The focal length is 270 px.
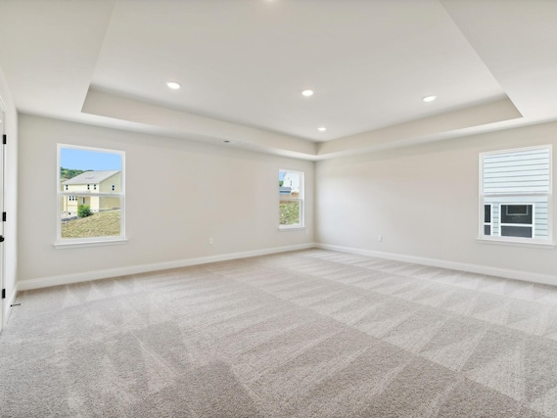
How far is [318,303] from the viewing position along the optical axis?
3354mm

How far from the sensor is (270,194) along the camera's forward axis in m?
6.68

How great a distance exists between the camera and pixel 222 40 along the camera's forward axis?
2.53m

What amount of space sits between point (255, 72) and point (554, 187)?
470 cm

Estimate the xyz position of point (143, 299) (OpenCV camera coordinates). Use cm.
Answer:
(-173, 115, 347)

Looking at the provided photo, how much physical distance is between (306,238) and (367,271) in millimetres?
2752

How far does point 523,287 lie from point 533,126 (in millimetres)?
2480

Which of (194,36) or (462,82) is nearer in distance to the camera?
(194,36)

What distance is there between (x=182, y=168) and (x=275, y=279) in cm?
275

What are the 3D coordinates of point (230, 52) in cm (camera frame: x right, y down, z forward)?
(-48, -157, 274)

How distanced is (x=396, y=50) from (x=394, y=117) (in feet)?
7.61

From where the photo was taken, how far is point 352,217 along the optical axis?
6752 millimetres

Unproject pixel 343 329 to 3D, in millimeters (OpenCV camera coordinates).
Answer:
(628, 1173, 2666)

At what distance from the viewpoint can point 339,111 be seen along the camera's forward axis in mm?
4490

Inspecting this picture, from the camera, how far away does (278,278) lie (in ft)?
14.7

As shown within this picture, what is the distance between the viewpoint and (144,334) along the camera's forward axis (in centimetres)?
254

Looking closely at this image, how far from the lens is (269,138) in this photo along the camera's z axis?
19.0 ft

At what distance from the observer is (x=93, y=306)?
10.5 ft

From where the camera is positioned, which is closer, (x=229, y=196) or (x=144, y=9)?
(x=144, y=9)

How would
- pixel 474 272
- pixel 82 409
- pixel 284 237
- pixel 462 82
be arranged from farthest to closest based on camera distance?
pixel 284 237 → pixel 474 272 → pixel 462 82 → pixel 82 409

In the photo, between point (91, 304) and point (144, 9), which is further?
point (91, 304)

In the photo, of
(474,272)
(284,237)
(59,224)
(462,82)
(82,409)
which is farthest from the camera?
(284,237)

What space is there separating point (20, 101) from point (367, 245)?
21.4 ft
